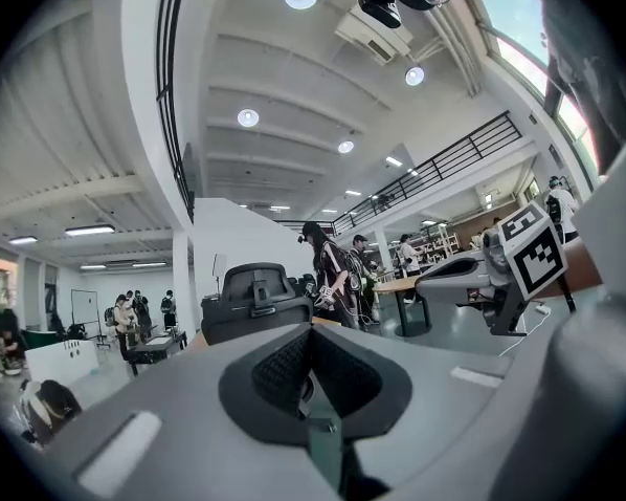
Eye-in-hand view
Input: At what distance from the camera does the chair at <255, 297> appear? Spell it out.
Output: Fifty-eight centimetres.
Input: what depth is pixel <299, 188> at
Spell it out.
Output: Seven hundred fifty-eight centimetres.
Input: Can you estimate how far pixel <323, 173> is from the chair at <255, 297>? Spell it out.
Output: Seven hundred forty centimetres.
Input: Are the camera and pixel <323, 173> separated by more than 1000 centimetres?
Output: No.
